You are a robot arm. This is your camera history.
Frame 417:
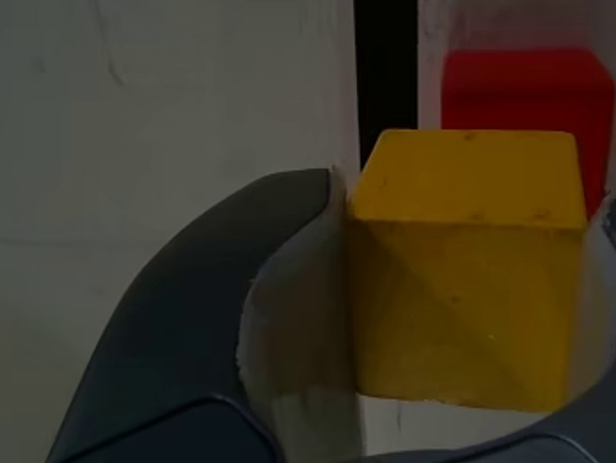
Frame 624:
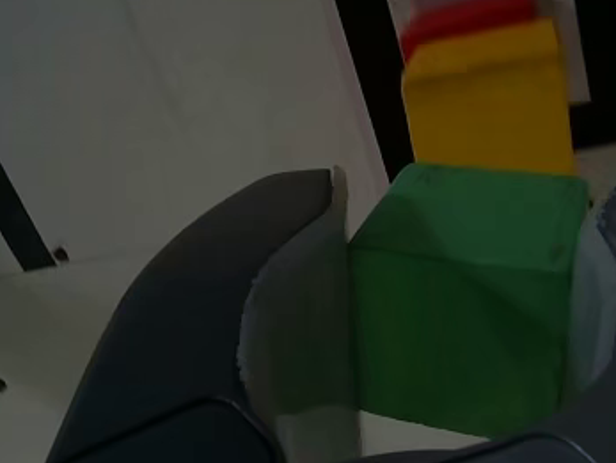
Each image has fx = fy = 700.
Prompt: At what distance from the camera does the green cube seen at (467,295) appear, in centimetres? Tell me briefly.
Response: Approximately 10.1 centimetres.

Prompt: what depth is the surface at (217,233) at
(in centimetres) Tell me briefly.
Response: About 9.6 centimetres from the camera.

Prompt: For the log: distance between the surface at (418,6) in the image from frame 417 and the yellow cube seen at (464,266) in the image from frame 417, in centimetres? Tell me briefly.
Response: I get 11.0 centimetres.

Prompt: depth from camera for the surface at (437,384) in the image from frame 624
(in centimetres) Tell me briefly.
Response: Looks like 10.8 centimetres.

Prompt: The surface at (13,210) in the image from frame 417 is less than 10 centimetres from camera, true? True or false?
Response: false

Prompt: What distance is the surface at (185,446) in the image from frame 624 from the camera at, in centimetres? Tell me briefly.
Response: About 6.9 centimetres.

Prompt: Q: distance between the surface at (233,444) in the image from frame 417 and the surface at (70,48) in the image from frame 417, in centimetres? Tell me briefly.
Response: Roughly 18.2 centimetres in a straight line.

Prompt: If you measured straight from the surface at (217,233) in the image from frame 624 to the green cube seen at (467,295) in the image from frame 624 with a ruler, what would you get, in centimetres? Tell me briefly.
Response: approx 3.8 centimetres

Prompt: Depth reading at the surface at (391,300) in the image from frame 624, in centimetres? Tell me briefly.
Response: About 10.7 centimetres.

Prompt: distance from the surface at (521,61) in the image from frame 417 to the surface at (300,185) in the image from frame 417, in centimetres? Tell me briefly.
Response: approx 10.1 centimetres

